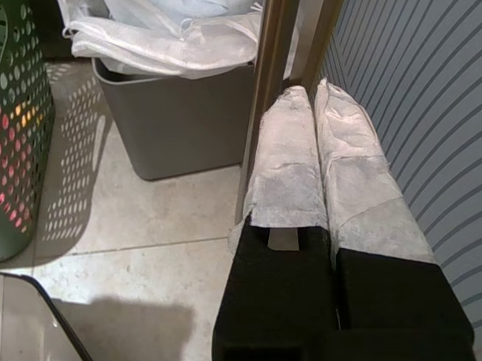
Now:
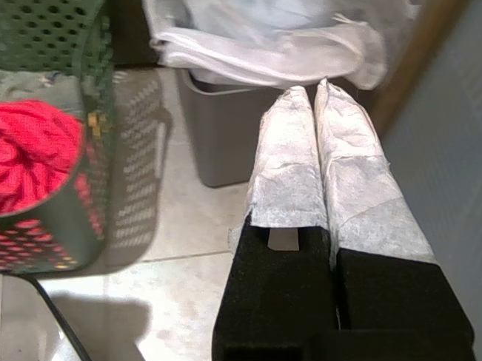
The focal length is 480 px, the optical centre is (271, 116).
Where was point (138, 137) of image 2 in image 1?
[77, 130]
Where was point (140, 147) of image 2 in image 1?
[78, 140]
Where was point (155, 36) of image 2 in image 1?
[66, 25]
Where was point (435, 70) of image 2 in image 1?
[329, 58]
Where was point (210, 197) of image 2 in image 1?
[146, 190]
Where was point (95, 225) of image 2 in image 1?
[14, 217]
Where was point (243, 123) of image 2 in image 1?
[166, 113]
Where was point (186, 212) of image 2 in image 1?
[119, 205]
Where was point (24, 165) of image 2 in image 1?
out of view
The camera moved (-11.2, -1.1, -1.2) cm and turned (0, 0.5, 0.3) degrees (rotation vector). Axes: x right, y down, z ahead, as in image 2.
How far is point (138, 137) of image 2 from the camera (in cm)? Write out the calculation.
In image 1: (77, 130)
Lens distortion: small
Corrected for the turn = (77, 130) rotated by (0, -0.5, -0.3) degrees = (72, 131)
Disparity in x = 72 - 138 = -66 px
Pixels from centre = 72 - 271 = -199 px
Depth = (focal length * move right - pixels from centre * move ahead) / disparity = (480 * (-11.2) - (-199) * (-1.2)) / (-66) = (-5376 - 238.8) / (-66) = -5614.8 / (-66) = 85.1 cm
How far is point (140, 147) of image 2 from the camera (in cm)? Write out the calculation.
In image 1: (78, 140)
Lens distortion: small
Corrected for the turn = (78, 140) rotated by (0, -0.5, -0.3) degrees = (73, 141)
Disparity in x = 73 - 140 = -67 px
Pixels from centre = 73 - 271 = -198 px
Depth = (focal length * move right - pixels from centre * move ahead) / disparity = (480 * (-11.2) - (-198) * (-1.2)) / (-67) = (-5376 - 237.6) / (-67) = -5613.6 / (-67) = 83.8 cm
